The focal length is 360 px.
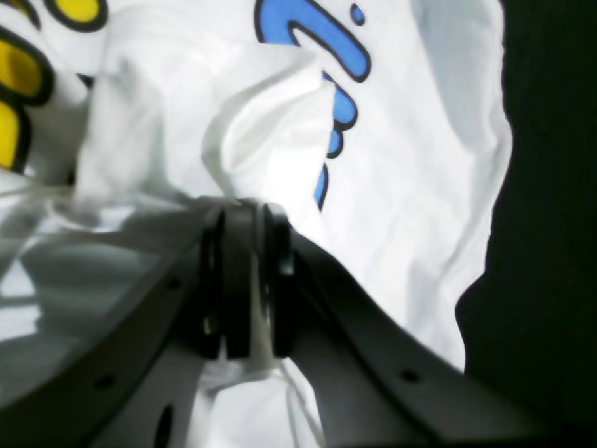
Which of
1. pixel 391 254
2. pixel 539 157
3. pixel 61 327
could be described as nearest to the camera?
pixel 61 327

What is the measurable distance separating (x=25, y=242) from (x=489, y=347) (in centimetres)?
31.3

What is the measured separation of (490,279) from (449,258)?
90mm

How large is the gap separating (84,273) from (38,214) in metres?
0.019

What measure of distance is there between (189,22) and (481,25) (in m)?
0.171

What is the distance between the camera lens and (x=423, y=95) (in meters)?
0.215

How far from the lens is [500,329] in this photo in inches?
11.86

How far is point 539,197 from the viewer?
33.9cm

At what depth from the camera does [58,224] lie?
8.7 centimetres

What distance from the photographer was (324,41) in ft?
0.548

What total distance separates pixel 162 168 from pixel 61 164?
2.7cm

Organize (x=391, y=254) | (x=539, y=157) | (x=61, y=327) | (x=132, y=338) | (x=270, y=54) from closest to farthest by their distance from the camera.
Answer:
(x=132, y=338) < (x=61, y=327) < (x=270, y=54) < (x=391, y=254) < (x=539, y=157)

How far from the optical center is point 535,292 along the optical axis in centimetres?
33.8

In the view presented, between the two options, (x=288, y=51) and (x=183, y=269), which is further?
(x=288, y=51)

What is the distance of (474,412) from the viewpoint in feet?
0.174

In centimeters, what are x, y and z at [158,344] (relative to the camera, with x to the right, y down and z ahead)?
(-2.4, 2.1, 6.0)

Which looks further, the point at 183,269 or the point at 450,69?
the point at 450,69

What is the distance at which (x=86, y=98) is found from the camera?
10.0cm

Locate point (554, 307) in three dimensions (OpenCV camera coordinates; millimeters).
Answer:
(234, 78, 360)

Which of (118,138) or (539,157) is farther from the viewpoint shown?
(539,157)

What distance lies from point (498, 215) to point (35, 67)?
11.89 inches

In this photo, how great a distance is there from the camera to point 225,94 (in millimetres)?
116

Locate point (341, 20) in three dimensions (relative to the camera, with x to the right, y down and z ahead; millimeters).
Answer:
(19, -96, 174)
